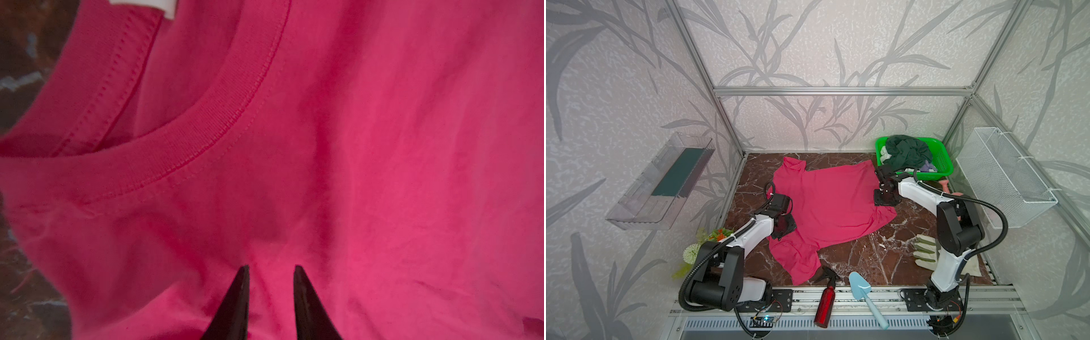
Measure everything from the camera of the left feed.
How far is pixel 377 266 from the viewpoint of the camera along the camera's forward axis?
128 mm

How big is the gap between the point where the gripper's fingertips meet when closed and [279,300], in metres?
0.039

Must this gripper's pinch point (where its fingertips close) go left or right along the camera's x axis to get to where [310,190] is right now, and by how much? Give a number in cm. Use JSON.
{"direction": "right", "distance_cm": 2.3}

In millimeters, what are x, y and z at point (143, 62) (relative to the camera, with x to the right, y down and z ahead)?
(-56, -44, 84)

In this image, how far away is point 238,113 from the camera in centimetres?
9.5

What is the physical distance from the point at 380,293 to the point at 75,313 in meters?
0.176

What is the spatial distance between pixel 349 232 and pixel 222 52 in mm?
117

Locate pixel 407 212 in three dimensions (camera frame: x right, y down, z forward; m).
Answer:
(0.088, 0.026, 0.123)

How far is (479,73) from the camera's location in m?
0.112

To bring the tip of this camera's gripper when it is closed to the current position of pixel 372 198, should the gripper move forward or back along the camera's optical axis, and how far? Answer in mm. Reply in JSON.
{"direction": "forward", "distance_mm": 23}

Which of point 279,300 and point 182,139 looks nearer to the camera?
point 182,139

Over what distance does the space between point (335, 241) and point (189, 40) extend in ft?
0.410

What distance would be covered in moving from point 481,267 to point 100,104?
265 mm

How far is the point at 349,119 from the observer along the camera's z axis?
103 millimetres

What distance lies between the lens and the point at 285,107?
0.098 meters

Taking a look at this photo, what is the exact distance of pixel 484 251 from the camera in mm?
144

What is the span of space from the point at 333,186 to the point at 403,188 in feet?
0.157

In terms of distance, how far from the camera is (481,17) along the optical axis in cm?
10.5

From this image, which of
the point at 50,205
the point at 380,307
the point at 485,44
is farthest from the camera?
the point at 380,307

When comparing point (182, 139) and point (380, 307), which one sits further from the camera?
point (380, 307)

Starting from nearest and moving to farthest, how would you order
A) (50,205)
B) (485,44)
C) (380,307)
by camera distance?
(50,205) < (485,44) < (380,307)

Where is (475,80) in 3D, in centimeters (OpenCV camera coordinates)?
(12.1, -4.9, 11.2)

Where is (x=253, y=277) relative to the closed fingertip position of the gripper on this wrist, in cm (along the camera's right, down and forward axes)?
(-1.0, 1.0, 2.0)

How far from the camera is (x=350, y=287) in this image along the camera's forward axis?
0.128 m

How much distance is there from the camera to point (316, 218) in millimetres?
112

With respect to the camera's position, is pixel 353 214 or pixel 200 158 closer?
pixel 200 158
